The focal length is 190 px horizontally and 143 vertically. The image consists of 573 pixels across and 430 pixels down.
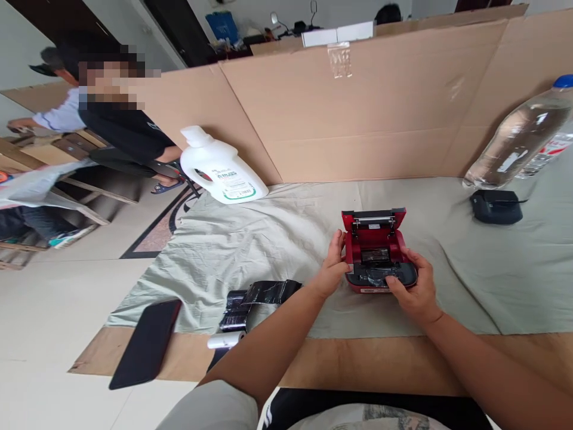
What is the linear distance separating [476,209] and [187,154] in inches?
31.35

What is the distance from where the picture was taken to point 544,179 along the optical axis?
39.3cm

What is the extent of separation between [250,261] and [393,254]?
0.36 meters

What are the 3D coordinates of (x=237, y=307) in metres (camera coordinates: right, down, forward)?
(-0.096, 0.253, 0.420)

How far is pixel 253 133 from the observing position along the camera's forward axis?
22.98 inches

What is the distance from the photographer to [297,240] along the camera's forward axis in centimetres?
51.6

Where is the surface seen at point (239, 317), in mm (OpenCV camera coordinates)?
(-88, 269, 403)

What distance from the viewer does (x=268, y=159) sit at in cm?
66.5

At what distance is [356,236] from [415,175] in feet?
1.36

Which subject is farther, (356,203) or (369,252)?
(356,203)

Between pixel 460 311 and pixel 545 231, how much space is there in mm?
365

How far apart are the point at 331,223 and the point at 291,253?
0.16 m

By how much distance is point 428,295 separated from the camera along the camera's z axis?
0.800ft

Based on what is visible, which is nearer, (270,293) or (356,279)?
(356,279)

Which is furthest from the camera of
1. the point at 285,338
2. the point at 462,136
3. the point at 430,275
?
the point at 462,136

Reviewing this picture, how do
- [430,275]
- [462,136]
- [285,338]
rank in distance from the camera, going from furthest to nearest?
[462,136]
[285,338]
[430,275]

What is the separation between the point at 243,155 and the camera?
0.64 metres

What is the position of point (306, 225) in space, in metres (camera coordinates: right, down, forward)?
(0.060, 0.039, 0.546)

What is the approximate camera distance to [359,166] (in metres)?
0.60

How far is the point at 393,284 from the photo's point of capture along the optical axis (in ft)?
0.85

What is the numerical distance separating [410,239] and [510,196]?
29.6cm

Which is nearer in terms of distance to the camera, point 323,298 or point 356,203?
point 323,298

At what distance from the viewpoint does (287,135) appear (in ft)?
1.89
